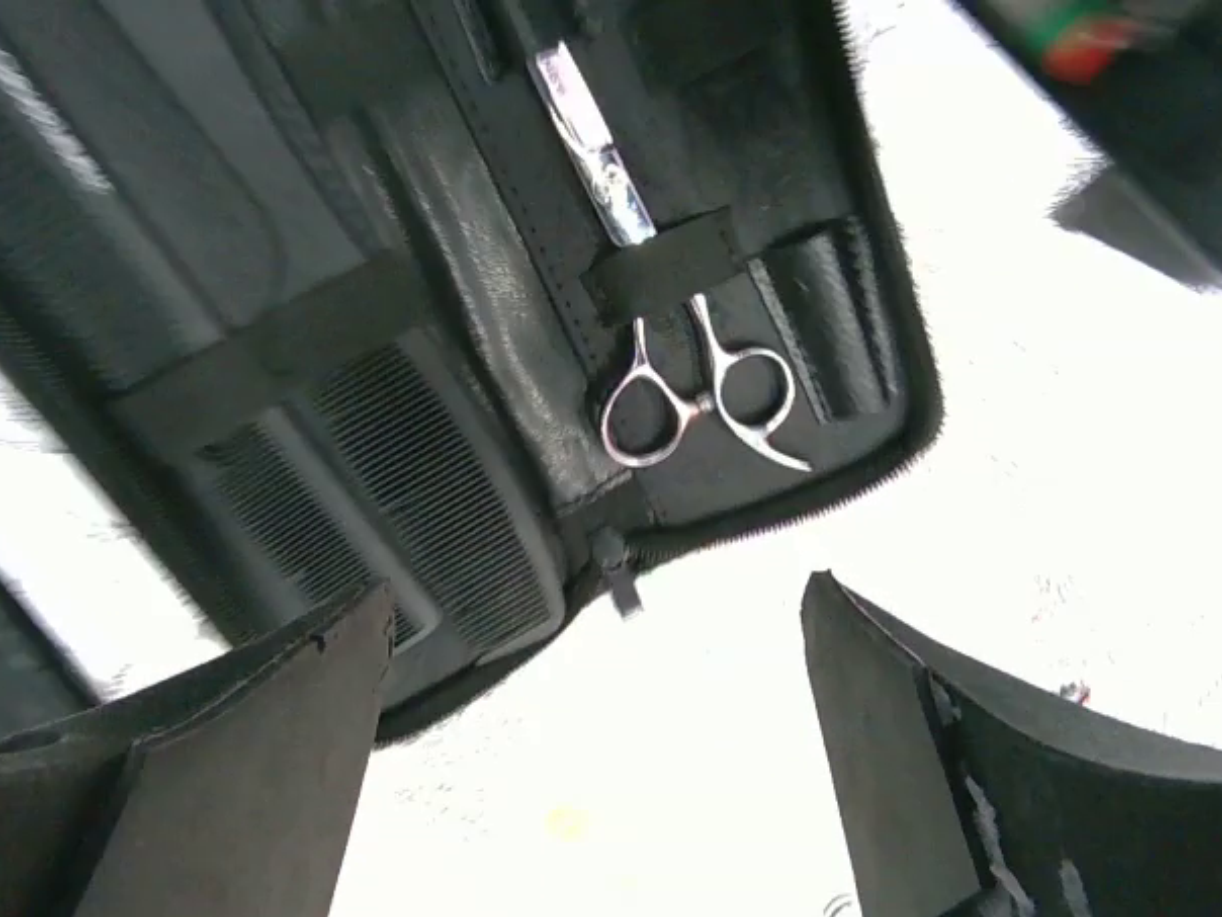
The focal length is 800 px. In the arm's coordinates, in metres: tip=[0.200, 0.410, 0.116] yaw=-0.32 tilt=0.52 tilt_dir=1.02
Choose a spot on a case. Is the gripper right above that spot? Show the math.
Case: pixel (292, 264)
Spot straight below the gripper: (565, 460)
Gap right in the image ≈ -0.065 m
Gap up in the image ≈ 0.054 m
Image right, in the arm's axes = (cos(yaw), sin(yaw)) = (cos(-0.32), sin(-0.32)) = (0.949, -0.315)
Image up, in the arm's axes = (-sin(yaw), cos(yaw)) = (0.315, 0.949)
Move = gap right × image right + gap up × image up = -0.065 × (0.949, -0.315) + 0.054 × (0.315, 0.949) = (-0.045, 0.072) m
New position = tip + move = (0.200, 0.410) + (-0.045, 0.072) = (0.155, 0.482) m
Length of the move = √((-0.045)² + 0.072²) = 0.085 m
Lined up (within 0.02 m)? 0.085 ≥ 0.02, so no
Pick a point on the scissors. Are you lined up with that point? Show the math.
Scissors: pixel (557, 79)
Spot straight below the gripper: (565, 460)
Gap right in the image ≈ 0.000 m
Gap up in the image ≈ 0.096 m
Image right, in the arm's axes = (cos(yaw), sin(yaw)) = (cos(-0.32), sin(-0.32)) = (0.949, -0.315)
Image up, in the arm's axes = (-sin(yaw), cos(yaw)) = (0.315, 0.949)
Move = gap right × image right + gap up × image up = 0.000 × (0.949, -0.315) + 0.096 × (0.315, 0.949) = (0.030, 0.091) m
New position = tip + move = (0.200, 0.410) + (0.030, 0.091) = (0.230, 0.501) m
Length of the move = √(0.030² + 0.091²) = 0.096 m
Lined up (within 0.02 m)? 0.096 ≥ 0.02, so no
